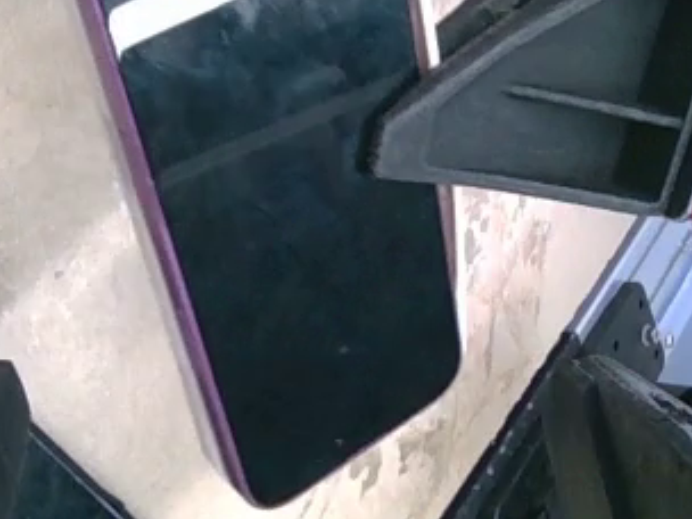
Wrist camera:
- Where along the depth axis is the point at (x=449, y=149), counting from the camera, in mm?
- 226 mm.
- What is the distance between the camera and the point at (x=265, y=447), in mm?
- 228 mm.
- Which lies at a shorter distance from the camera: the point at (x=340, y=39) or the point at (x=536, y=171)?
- The point at (x=340, y=39).
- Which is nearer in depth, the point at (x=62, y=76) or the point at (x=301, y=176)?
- The point at (x=301, y=176).
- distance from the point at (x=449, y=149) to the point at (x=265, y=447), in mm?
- 81 mm.
